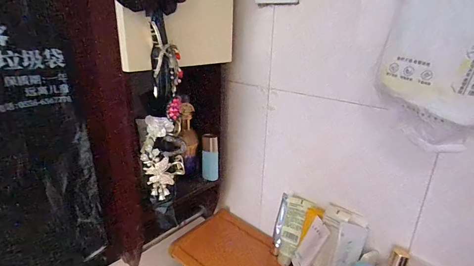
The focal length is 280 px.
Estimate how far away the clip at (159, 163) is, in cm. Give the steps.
Opposite edges: (148, 115), (169, 195)
Physical size ≈ 13.5 cm
Size in pixels = √((169 - 148)² + (195 - 115)²) = 83 px
Distance = focal length × physical size / size in pixels = 280 × 13.5 / 83 = 45.5 cm
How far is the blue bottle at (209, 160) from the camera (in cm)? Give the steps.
Opposite edges: (210, 133), (210, 181)
Physical size ≈ 10.5 cm
Size in pixels = 181 - 133 = 48 px
Distance = focal length × physical size / size in pixels = 280 × 10.5 / 48 = 61.2 cm
